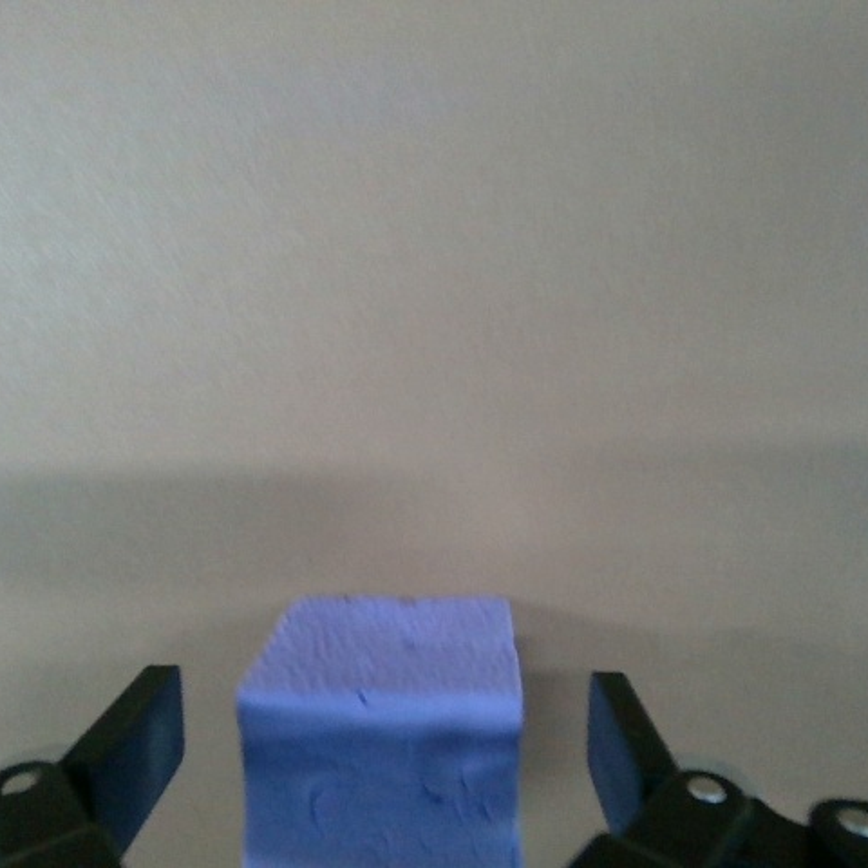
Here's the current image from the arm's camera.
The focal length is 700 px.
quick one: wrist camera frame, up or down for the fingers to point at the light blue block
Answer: up
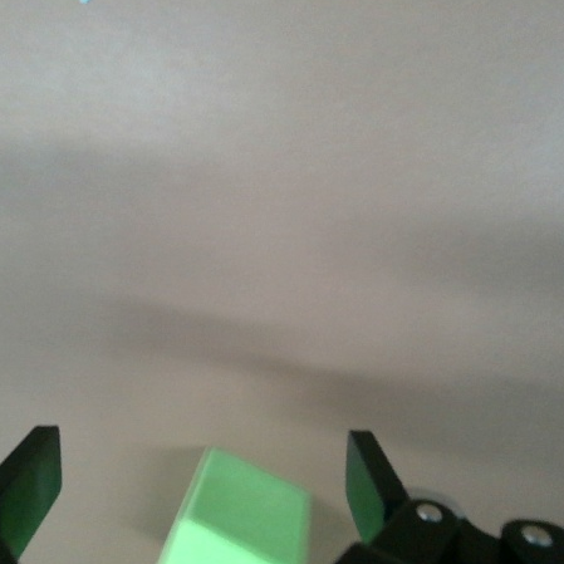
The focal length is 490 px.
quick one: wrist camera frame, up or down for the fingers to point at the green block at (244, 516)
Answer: down
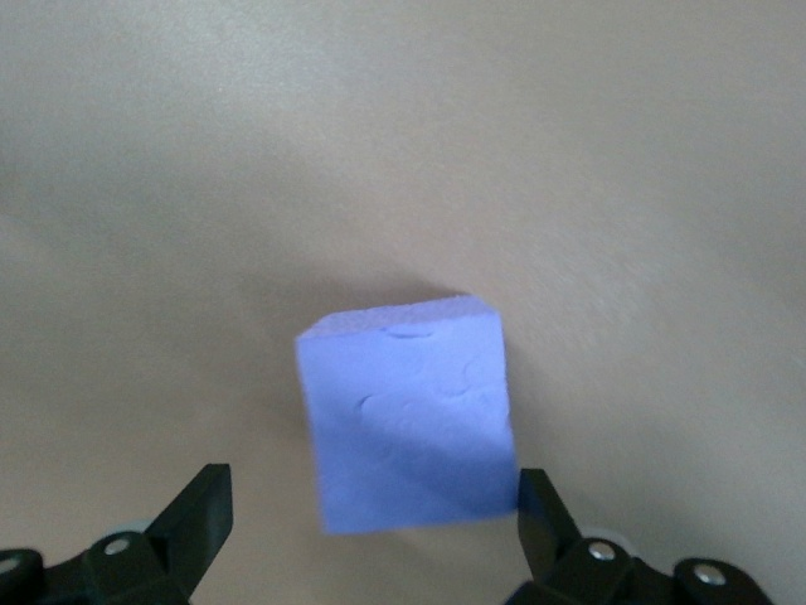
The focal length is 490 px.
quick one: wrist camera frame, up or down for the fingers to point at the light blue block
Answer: up
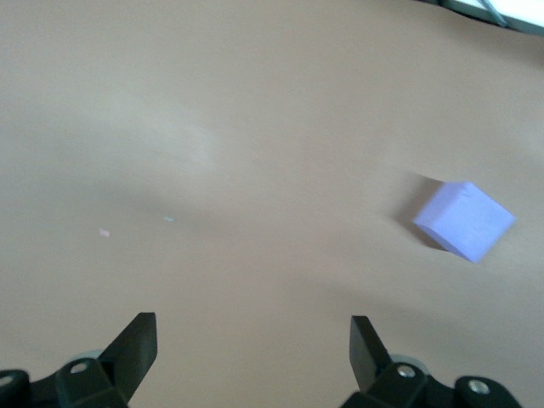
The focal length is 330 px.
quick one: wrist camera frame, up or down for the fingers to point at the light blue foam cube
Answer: up
